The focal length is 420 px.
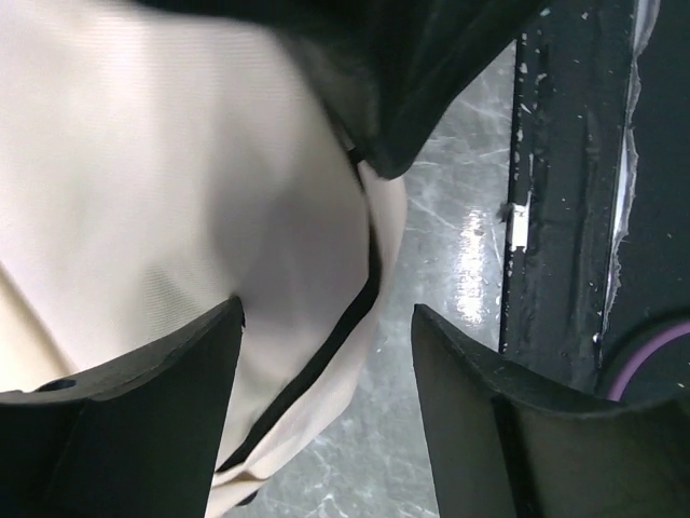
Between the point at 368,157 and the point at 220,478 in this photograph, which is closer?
the point at 368,157

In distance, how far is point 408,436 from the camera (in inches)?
11.98

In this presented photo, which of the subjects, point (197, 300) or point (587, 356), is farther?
point (587, 356)

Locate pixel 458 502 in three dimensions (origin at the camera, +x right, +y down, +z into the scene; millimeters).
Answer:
(25, 52, 91)

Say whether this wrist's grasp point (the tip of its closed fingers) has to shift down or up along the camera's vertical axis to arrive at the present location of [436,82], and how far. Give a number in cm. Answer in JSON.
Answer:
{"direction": "up", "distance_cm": 6.1}

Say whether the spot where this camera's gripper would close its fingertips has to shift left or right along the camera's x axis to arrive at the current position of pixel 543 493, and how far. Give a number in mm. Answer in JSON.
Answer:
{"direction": "right", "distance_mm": 34}

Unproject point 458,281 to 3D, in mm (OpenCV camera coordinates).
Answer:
(76, 13, 279)

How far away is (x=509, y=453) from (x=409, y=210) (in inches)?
8.68

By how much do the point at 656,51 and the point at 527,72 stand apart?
70mm

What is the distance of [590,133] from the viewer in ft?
0.825

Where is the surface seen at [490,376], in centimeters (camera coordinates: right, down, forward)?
(2.9, 2.3, 8.4)

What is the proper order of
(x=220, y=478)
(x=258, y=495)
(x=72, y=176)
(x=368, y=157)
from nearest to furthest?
(x=368, y=157) < (x=72, y=176) < (x=220, y=478) < (x=258, y=495)

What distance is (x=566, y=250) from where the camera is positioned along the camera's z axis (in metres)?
0.267

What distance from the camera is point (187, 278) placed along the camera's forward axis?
165 millimetres

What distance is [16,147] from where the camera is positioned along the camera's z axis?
156 mm

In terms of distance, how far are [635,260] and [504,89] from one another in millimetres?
135

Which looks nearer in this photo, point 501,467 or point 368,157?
point 501,467

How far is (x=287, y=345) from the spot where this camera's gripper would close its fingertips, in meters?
0.041

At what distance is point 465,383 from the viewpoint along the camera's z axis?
0.085 meters

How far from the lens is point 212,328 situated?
117mm

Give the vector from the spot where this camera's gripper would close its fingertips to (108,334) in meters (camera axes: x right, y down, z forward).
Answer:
(-0.092, 0.012, 0.025)

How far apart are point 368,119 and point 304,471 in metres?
0.293

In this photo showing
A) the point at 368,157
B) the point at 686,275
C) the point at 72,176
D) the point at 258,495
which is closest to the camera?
the point at 368,157

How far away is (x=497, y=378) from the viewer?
0.270 ft

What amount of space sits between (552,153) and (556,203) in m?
0.031

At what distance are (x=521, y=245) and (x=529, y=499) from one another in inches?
9.04

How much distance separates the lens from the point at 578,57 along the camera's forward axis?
0.245 metres
